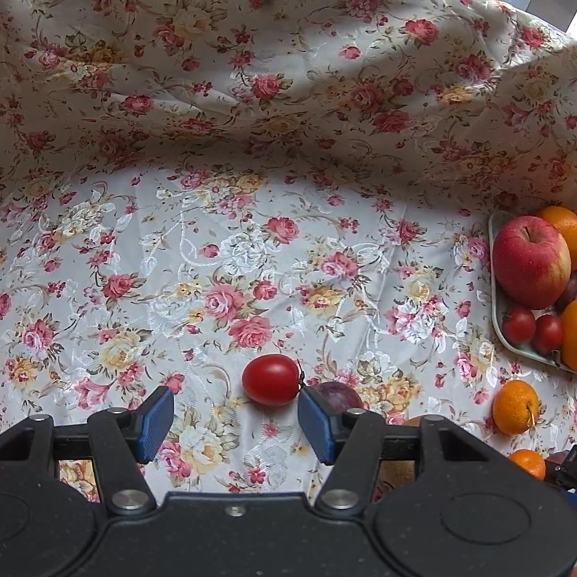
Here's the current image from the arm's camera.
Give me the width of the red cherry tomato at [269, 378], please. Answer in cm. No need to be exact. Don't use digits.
four centimetres
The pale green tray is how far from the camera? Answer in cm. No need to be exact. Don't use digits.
twenty-five centimetres
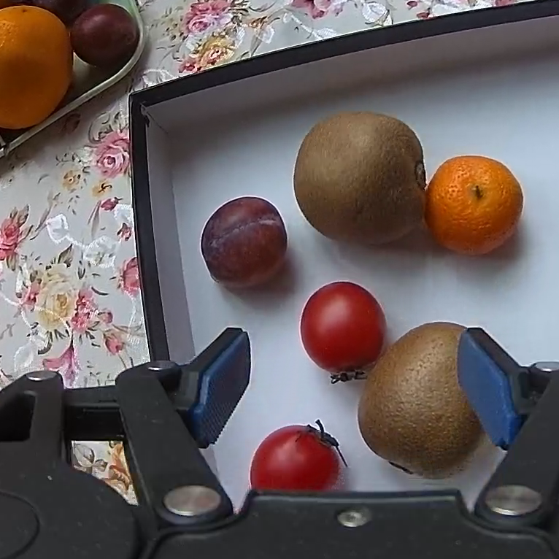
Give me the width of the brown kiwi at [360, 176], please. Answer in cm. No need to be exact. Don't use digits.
five centimetres
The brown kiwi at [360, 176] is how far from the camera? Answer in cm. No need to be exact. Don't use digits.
twenty centimetres
